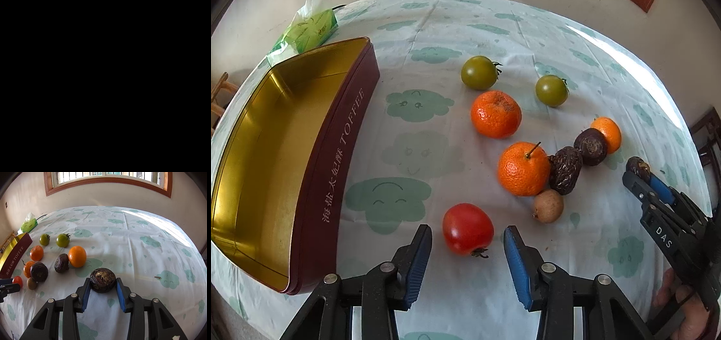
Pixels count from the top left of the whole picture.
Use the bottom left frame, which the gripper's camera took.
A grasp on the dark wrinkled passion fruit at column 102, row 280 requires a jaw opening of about 3.6 centimetres.
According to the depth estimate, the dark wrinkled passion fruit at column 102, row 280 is 10.5 centimetres from the camera.
